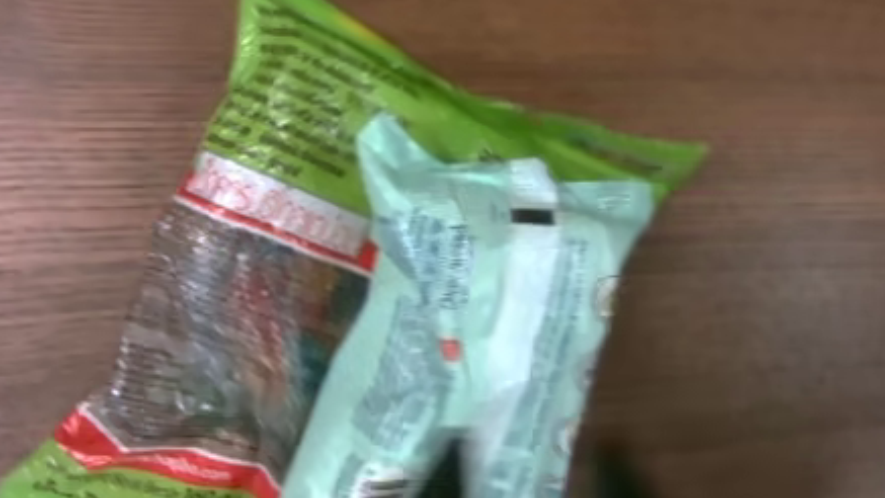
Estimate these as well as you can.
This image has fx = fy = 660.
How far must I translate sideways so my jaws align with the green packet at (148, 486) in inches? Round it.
left 4 inches
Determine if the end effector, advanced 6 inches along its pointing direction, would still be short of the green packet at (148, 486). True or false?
false
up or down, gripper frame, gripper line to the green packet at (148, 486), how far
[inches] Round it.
down 3 inches
